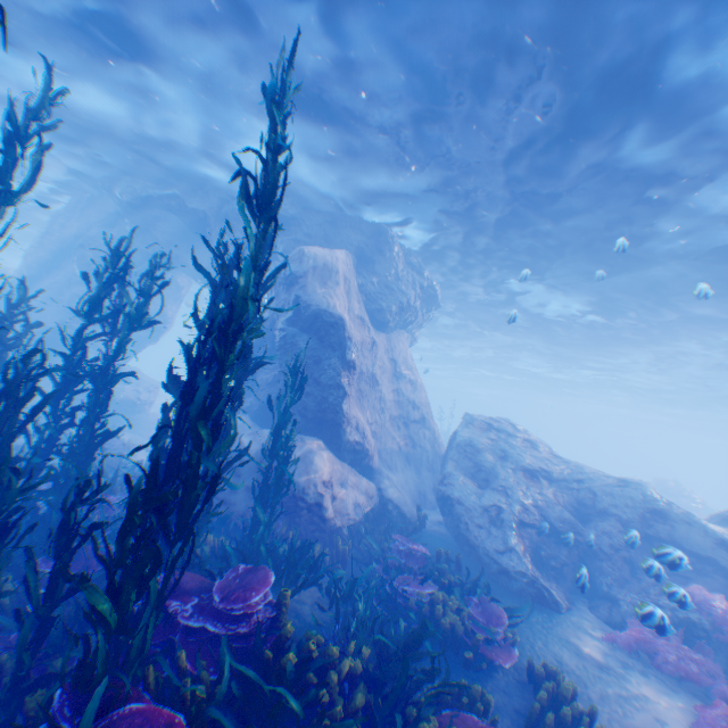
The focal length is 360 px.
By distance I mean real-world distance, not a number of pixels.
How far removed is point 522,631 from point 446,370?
46.6 metres

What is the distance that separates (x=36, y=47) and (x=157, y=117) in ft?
10.6

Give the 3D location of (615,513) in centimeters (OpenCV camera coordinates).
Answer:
(767, 455, 1108)

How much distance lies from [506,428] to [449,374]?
1682 inches

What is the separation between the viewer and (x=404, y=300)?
53.2 feet

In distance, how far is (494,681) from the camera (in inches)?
254

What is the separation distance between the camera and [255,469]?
32.6ft

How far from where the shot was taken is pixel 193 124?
12.6 metres

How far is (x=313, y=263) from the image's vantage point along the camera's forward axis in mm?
12820

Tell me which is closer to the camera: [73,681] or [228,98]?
[73,681]

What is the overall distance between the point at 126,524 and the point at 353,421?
855 centimetres

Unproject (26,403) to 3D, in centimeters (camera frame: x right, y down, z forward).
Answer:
(-469, 55, 506)

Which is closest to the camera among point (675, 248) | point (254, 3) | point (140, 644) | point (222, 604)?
point (140, 644)

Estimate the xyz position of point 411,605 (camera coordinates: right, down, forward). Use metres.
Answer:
(0.94, 4.80, 7.23)

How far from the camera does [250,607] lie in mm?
4895

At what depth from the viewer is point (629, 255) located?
1425 cm

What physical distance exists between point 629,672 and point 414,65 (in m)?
13.9

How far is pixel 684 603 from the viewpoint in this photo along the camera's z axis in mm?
6836

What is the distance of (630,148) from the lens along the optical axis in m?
9.52

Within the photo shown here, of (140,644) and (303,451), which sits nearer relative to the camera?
(140,644)

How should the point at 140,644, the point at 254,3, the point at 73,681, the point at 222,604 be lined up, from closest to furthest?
the point at 73,681, the point at 140,644, the point at 222,604, the point at 254,3

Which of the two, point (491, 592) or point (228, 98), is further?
point (228, 98)

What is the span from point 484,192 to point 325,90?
6031 millimetres
